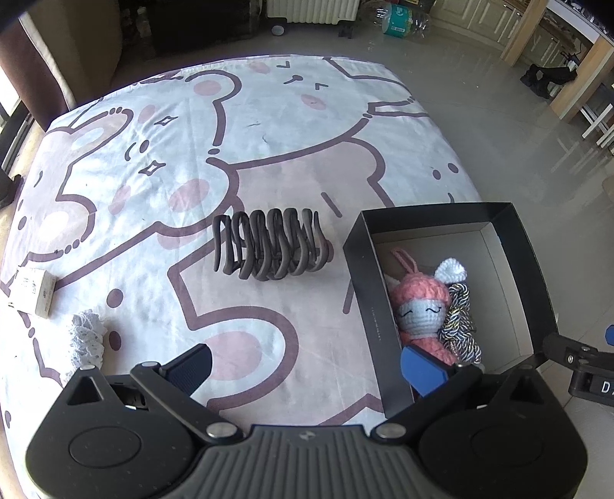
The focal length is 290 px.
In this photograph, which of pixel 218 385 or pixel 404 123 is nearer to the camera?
pixel 218 385

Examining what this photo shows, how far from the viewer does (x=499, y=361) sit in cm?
26.9

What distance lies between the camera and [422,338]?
0.231 metres

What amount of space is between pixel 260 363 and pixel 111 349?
0.505 ft

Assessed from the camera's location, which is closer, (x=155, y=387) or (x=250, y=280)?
(x=155, y=387)

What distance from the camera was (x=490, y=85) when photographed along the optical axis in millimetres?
875

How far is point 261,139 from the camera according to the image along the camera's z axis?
1.095 feet

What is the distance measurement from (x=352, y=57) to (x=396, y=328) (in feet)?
3.268

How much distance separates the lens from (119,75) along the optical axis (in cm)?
64.6

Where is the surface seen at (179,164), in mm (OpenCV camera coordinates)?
(-157, -145, 311)

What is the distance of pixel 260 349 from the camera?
25.0 cm

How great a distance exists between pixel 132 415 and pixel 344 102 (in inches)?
18.23

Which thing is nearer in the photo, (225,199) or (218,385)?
(218,385)

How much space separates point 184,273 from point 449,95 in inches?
39.85

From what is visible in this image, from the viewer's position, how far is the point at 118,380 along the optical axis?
0.260 feet

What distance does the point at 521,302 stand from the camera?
26.7cm

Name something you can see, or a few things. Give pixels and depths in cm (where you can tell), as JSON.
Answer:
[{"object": "black box", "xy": [370, 307], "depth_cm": 24.4}, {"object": "lace scrunchie", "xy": [86, 339]}, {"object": "small tan block", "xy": [34, 289]}]

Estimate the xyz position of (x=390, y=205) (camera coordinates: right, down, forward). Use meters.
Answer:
(0.099, -0.088, 0.318)
